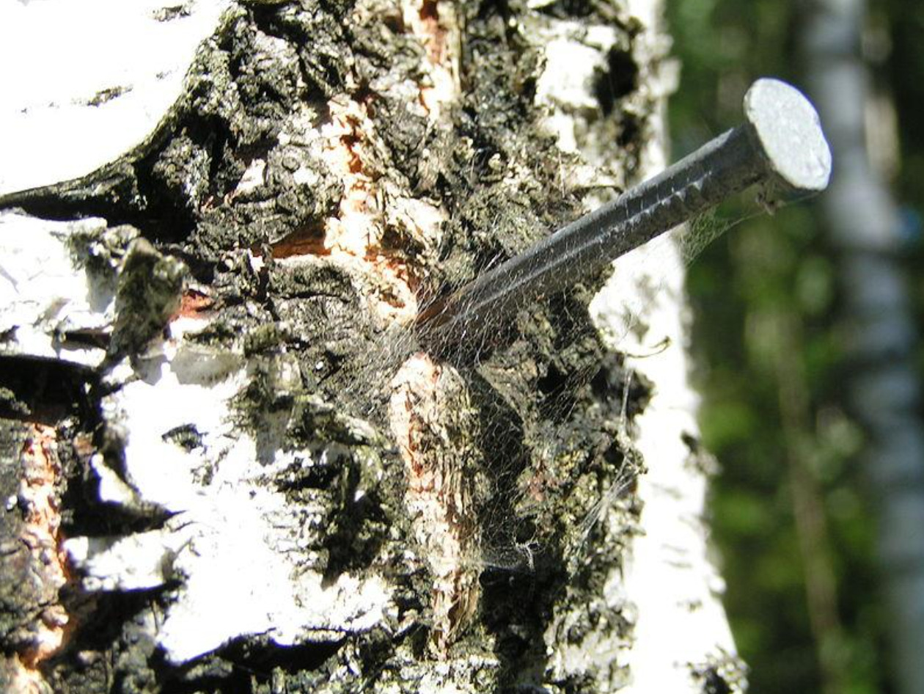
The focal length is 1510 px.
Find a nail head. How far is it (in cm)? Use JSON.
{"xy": [789, 134], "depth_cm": 15.0}
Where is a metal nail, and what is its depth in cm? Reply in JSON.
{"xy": [644, 214], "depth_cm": 15.9}
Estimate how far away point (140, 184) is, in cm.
17.2
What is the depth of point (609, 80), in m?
0.226
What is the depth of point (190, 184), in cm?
17.4
